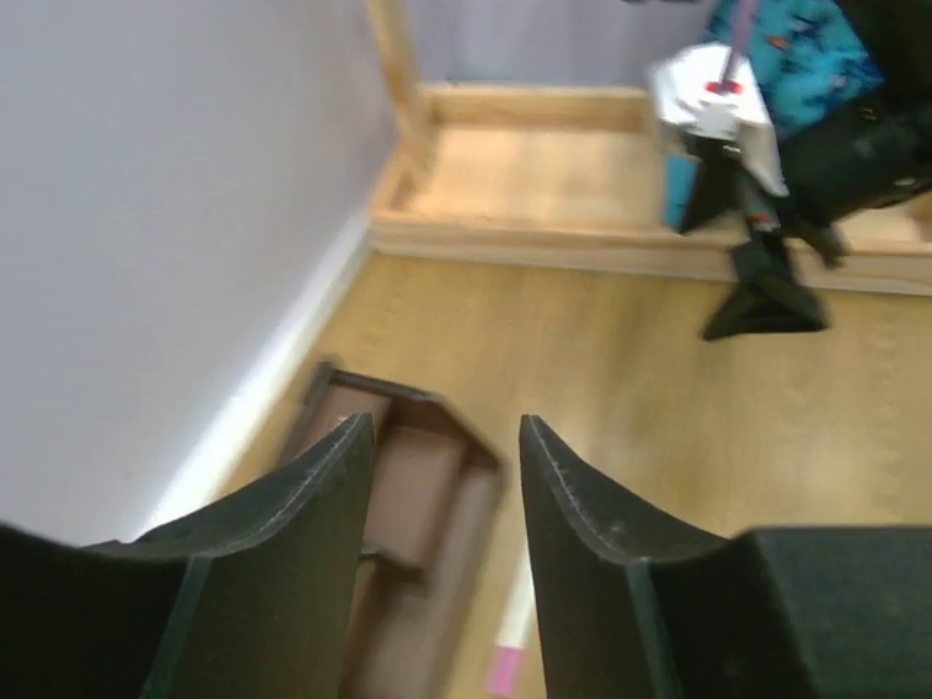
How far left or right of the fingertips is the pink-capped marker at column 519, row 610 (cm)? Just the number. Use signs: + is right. 4.2
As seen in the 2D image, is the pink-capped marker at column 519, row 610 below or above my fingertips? below
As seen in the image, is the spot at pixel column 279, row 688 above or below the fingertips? below
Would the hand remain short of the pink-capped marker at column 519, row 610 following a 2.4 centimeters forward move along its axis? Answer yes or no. yes
